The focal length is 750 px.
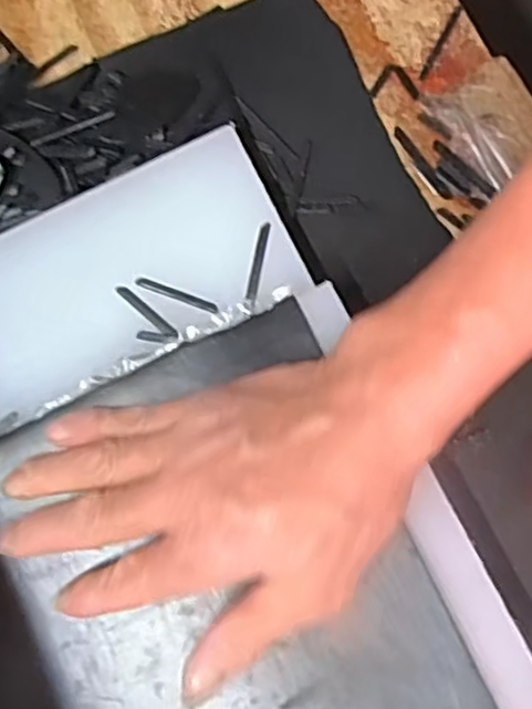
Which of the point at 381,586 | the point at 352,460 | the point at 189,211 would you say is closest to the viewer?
the point at 352,460

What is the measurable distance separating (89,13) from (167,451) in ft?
0.82

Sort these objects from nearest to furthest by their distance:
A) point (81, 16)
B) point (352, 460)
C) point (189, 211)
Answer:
point (352, 460)
point (189, 211)
point (81, 16)

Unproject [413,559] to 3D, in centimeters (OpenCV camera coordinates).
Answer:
(6.3, 8.6, 33.0)

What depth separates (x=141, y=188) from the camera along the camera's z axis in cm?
36.8

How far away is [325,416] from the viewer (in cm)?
29.5

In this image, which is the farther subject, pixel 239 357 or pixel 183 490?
pixel 239 357

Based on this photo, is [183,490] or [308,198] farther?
[308,198]

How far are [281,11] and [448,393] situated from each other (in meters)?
0.24

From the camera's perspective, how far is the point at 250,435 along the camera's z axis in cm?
30.1

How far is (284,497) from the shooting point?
28.5cm

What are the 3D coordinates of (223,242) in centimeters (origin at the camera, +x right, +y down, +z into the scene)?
(-2.0, -5.5, 36.2)

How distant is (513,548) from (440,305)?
0.14 metres

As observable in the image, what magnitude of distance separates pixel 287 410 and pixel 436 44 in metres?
0.23

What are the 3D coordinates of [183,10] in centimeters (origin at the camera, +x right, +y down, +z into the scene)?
(-4.6, -19.1, 40.0)

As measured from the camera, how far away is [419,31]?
15.48 inches

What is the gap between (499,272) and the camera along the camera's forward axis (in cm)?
28.8

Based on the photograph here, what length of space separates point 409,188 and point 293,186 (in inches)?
2.44

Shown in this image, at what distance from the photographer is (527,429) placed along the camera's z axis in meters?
0.37

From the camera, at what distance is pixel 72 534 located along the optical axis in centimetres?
31.9

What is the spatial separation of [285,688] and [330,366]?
13.8cm

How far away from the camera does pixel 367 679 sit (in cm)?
33.1

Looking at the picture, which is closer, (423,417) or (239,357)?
(423,417)
